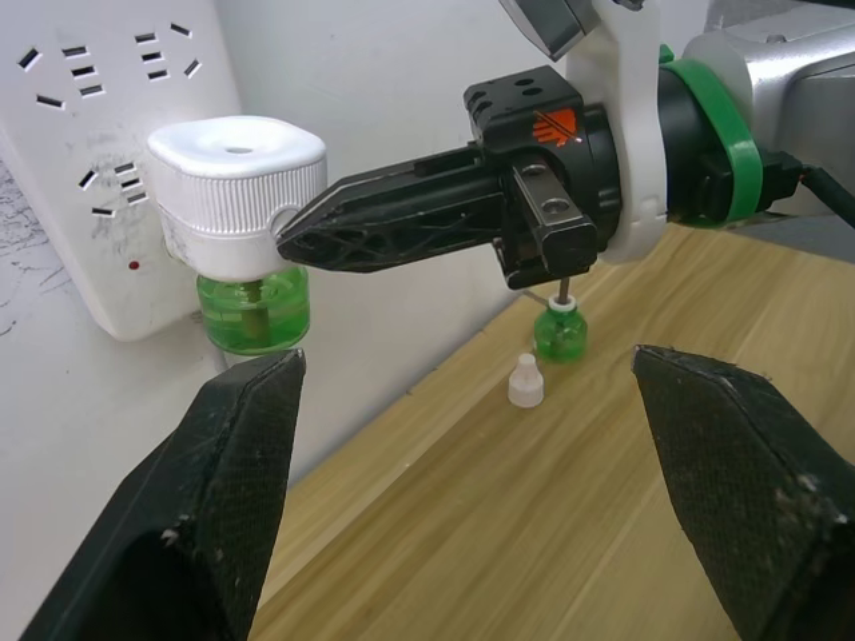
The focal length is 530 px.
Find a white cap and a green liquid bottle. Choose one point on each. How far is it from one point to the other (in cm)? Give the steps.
White cap: at (527, 382), depth: about 41.8 cm
Green liquid bottle: at (250, 307), depth: about 20.6 cm
Gap across the image: about 15.8 cm
Depth gap = 41.8 - 20.6 = 21.2 cm
Total distance = sqrt(gap across the image^2 + depth gap^2) = sqrt(15.8^2 + 21.2^2) = 26.4 cm
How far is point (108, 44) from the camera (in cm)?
18.5
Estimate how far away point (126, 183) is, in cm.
20.7
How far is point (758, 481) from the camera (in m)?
0.066
